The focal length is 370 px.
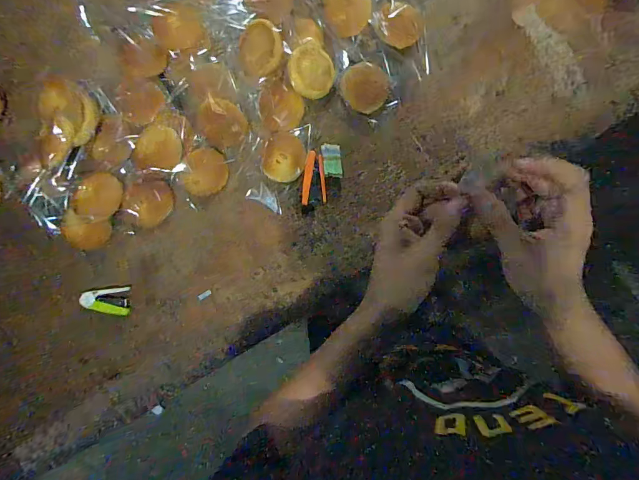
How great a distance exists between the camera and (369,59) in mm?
697

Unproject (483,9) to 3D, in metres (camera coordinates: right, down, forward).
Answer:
(0.327, -0.460, 0.724)

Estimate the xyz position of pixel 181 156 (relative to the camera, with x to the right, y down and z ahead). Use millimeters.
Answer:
(-260, -156, 686)

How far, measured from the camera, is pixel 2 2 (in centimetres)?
63.9

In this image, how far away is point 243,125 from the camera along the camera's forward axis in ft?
2.260

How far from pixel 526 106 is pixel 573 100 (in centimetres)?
8.8

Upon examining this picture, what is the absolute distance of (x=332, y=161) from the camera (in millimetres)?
672

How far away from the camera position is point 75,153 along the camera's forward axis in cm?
67.0

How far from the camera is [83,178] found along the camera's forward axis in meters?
0.691

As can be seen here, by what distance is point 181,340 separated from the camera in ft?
2.228

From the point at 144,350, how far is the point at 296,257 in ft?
1.067

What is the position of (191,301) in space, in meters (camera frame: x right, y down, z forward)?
(-0.242, 0.117, 0.697)

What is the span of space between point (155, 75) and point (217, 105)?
150mm

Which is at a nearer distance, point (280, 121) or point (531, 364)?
point (531, 364)

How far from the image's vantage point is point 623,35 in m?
0.708

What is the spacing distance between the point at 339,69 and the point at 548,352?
59.2 centimetres

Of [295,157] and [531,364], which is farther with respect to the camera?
[295,157]

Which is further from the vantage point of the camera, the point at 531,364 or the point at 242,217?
the point at 242,217

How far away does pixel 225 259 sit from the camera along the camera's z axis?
27.74 inches

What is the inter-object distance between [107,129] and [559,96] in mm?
867

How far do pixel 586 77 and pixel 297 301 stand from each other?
701 millimetres
